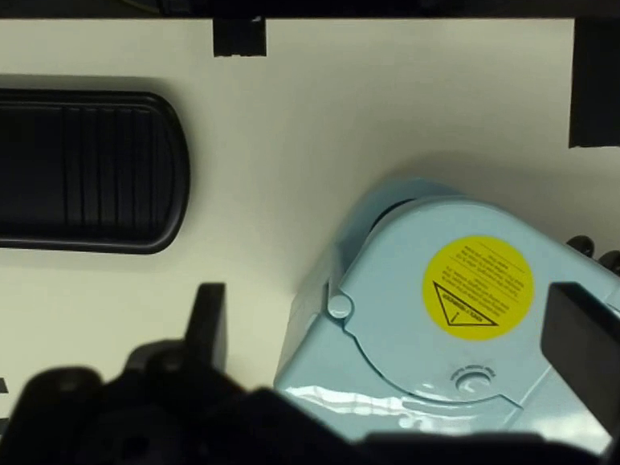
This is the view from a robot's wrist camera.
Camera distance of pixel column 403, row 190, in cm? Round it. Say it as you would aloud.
fifty-five centimetres

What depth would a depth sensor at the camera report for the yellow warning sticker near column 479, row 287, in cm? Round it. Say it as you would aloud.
thirty-seven centimetres

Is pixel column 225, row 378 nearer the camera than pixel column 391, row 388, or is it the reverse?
pixel column 225, row 378

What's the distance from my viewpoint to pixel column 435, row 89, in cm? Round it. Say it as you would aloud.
fifty-five centimetres

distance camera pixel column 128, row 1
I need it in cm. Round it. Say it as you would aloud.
sixty-three centimetres

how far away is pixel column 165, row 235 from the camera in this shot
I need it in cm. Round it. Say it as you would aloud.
fifty-seven centimetres

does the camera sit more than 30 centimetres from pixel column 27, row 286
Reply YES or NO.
YES

